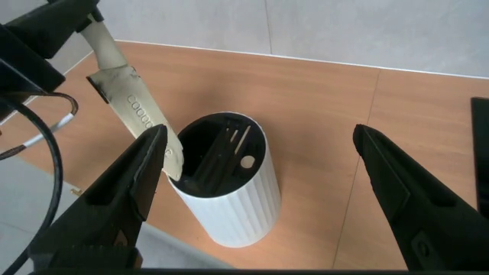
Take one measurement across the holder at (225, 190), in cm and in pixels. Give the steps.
Actual size ≈ 24.4 cm
Edges: (207, 115), (239, 247)
Size in the image = √((239 − 207)² + (247 − 115)²) = 136 px
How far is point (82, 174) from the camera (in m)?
0.668
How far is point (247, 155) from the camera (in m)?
0.357
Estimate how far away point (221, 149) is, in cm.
37.4
